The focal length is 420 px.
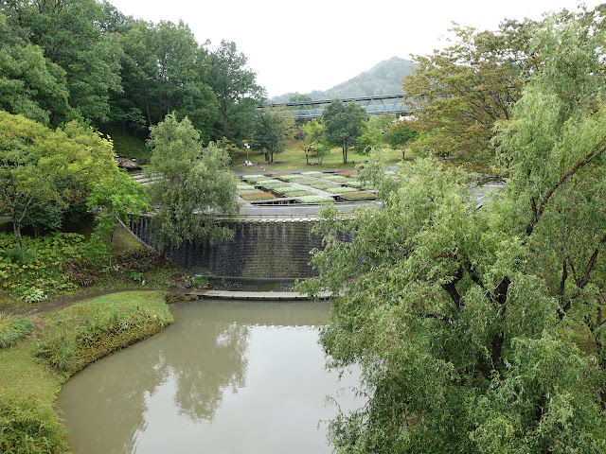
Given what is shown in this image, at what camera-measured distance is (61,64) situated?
34875 millimetres

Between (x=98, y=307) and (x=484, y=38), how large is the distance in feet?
72.3

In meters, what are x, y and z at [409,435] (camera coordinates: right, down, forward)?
(1.98, 3.89, 7.86)

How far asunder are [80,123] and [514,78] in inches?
1148

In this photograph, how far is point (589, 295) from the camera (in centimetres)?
981

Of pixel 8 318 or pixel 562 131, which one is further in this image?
pixel 8 318

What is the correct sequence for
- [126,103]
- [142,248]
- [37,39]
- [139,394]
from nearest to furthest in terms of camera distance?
[139,394]
[142,248]
[37,39]
[126,103]

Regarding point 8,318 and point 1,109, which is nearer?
point 8,318

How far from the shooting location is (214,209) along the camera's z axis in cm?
2461

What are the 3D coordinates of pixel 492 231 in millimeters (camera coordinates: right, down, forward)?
(3799, 85, 8453)

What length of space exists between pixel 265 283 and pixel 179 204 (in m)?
6.86

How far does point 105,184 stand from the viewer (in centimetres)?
2308

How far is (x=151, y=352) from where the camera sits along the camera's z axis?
1823cm

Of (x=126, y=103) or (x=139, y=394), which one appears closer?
(x=139, y=394)

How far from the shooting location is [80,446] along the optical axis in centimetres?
1261

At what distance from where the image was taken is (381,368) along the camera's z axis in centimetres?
823

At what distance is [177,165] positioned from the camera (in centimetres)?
2303

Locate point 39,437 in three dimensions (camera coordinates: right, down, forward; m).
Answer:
(-7.19, 5.75, 11.52)

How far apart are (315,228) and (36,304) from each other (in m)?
16.5

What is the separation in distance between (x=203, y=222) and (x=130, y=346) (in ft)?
26.2

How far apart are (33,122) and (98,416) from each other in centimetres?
1527

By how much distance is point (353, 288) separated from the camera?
31.3 feet

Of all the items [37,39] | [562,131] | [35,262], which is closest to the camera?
[562,131]
